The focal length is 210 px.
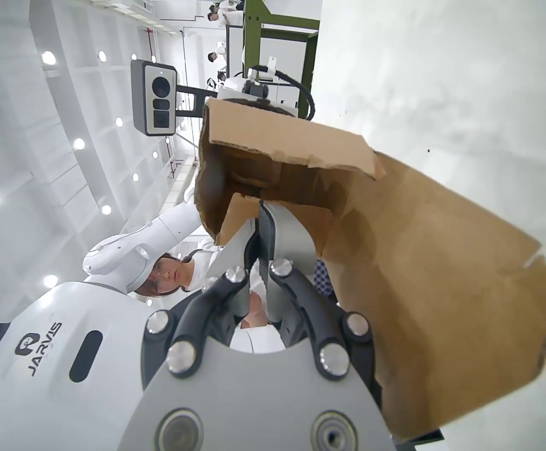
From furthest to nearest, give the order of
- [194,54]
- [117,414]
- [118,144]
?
[194,54]
[118,144]
[117,414]

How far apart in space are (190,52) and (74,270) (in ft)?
20.211

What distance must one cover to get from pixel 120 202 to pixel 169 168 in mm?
2291

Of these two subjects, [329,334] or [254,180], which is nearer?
[329,334]

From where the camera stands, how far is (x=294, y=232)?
0.099 m

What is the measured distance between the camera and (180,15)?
4.846m

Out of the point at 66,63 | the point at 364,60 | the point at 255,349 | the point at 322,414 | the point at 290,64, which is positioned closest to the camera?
the point at 322,414

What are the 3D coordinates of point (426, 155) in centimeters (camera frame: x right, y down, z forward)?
(18.3, -7.2, 21.9)

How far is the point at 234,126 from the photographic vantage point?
87 millimetres

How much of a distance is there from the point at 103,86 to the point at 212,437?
607.3 cm

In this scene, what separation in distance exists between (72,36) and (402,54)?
573.3 cm

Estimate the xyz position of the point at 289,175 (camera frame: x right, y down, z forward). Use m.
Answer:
(0.018, -0.034, 0.164)

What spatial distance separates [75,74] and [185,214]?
17.002 feet

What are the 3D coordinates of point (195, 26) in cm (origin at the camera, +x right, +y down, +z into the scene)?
(-191.5, -517.5, 508.6)

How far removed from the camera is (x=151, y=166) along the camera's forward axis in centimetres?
593.0

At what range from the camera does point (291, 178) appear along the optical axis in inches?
6.47

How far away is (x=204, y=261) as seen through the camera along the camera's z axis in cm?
89.0

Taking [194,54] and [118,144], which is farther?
[194,54]

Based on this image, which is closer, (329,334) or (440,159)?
(329,334)

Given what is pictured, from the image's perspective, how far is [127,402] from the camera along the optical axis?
0.256 meters

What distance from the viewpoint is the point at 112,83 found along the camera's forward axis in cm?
434.5

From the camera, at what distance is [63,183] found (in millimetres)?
3447

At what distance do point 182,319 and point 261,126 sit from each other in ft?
0.269
